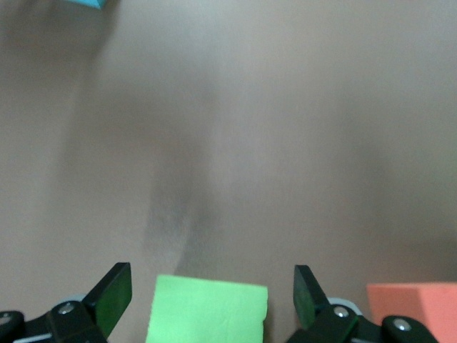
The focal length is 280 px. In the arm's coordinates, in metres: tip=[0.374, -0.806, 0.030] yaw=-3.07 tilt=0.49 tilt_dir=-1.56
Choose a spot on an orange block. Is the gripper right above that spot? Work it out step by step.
Orange block: at (429, 303)
Where the gripper would land: (213, 279)
Error right in the picture ≈ 0.115 m
Error up in the picture ≈ -0.014 m
Picture right, in the arm's axes = (cos(yaw), sin(yaw)) = (cos(-3.07), sin(-3.07)) = (-0.997, -0.072)
Picture up, in the arm's axes = (-sin(yaw), cos(yaw)) = (0.072, -0.997)
Move = error right × picture right + error up × picture up = 0.115 × (-0.997, -0.072) + (-0.014) × (0.072, -0.997) = (-0.116, 0.006) m
New position = tip + move = (0.374, -0.806) + (-0.116, 0.006) = (0.258, -0.800) m
Length of the move = √((-0.116)² + 0.006²) = 0.116 m
Lined up (within 0.02 m)? 0.116 ≥ 0.02, so no
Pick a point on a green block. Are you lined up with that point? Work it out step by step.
Green block: at (194, 310)
Where the gripper would land: (213, 279)
Error right in the picture ≈ -0.009 m
Error up in the picture ≈ -0.015 m
Picture right, in the arm's axes = (cos(yaw), sin(yaw)) = (cos(-3.07), sin(-3.07)) = (-0.997, -0.072)
Picture up, in the arm's axes = (-sin(yaw), cos(yaw)) = (0.072, -0.997)
Move = error right × picture right + error up × picture up = -0.009 × (-0.997, -0.072) + (-0.015) × (0.072, -0.997) = (0.008, 0.016) m
New position = tip + move = (0.374, -0.806) + (0.008, 0.016) = (0.382, -0.790) m
Length of the move = √(0.008² + 0.016²) = 0.018 m
Lined up (within 0.02 m)? 0.018 < 0.02, so yes
